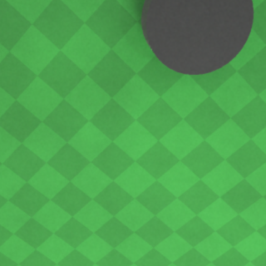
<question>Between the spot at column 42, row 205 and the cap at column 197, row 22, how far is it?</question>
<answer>Around 5 inches.</answer>
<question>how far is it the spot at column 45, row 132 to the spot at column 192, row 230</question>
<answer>Roughly 4 inches in a straight line.</answer>
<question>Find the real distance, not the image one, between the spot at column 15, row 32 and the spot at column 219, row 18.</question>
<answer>About 4 inches apart.</answer>
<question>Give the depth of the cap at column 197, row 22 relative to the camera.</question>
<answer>6 inches.</answer>
